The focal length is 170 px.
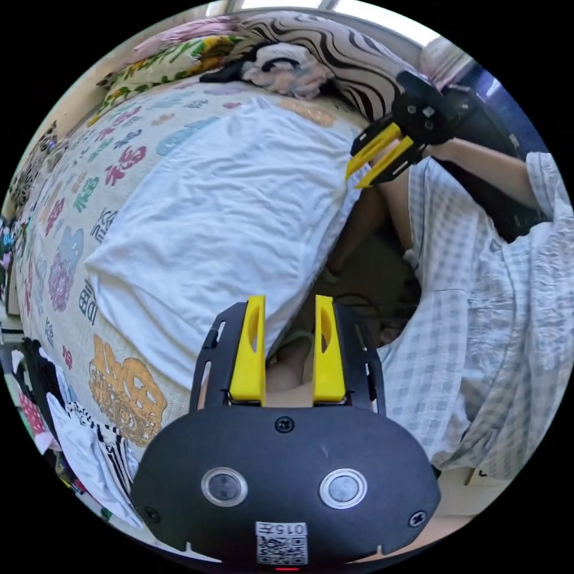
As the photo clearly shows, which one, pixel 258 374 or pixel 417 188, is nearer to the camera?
pixel 258 374

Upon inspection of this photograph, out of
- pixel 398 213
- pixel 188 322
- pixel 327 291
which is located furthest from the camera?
pixel 327 291

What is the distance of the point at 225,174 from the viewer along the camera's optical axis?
221 millimetres

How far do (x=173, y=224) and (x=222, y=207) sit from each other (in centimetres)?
8.0

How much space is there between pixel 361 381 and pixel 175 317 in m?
0.22

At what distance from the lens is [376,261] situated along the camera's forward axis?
0.86m

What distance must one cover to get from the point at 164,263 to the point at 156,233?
0.05 meters

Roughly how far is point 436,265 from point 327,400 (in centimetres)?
29.6

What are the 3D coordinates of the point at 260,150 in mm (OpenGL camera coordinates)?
(-52, 260, -238)

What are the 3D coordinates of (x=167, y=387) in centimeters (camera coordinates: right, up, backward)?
(-17.0, -13.2, -17.5)

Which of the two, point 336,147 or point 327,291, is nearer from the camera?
point 336,147

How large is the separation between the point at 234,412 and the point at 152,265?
241 millimetres

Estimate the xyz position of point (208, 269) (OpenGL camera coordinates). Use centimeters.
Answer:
(-10.7, 3.1, -20.7)

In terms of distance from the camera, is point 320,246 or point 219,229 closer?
point 219,229

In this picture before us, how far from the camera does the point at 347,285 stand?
2.676 ft

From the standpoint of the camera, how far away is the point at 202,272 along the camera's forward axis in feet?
0.67

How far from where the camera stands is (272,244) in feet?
0.76

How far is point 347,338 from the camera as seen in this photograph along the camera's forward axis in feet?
0.28

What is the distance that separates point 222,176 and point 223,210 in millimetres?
70

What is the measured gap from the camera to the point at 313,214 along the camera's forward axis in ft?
0.82

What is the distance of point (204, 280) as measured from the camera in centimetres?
20.5

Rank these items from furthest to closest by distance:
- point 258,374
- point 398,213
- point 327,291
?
point 327,291 → point 398,213 → point 258,374

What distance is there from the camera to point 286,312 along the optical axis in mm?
246
